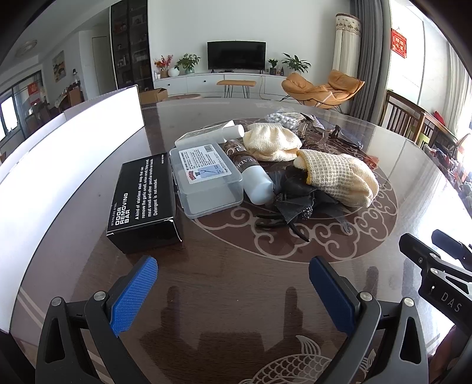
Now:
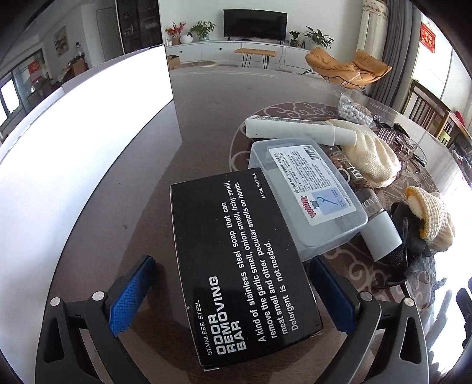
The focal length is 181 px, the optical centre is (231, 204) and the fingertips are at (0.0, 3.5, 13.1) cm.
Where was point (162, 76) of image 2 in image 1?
[133, 111]
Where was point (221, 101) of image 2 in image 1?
[175, 127]
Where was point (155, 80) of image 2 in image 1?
[126, 114]
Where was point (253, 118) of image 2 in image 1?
[183, 136]
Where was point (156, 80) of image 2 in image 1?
[127, 114]
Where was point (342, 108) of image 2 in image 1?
[269, 117]
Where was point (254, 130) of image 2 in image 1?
[176, 144]
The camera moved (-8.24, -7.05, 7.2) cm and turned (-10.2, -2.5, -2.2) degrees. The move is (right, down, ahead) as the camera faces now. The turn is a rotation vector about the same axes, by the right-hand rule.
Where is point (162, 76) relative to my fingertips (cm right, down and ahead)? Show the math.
Same point in image 1: (133, 111)
Lens distortion: too large to triangulate
Depth ~ 20.3 cm
Right of the camera ~ -10.1 cm
Down from the camera ~ -18.8 cm
From the fingertips = (right, down, depth) - fingertips = (-10.1, -18.8, 20.3) - (0.0, 3.5, 13.1) = (-10.1, -22.3, 7.2) cm
Would the fingertips close on that exact spot? no
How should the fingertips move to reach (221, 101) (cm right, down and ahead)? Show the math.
Same point in image 1: (175, 127)
Lens distortion: too large to triangulate
Depth ~ 23.5 cm
Right of the camera ~ -1.5 cm
Down from the camera ~ -15.1 cm
From the fingertips = (right, down, depth) - fingertips = (-1.5, -15.1, 23.5) - (0.0, 3.5, 13.1) = (-1.5, -18.6, 10.4) cm
Would the fingertips close on that exact spot? no
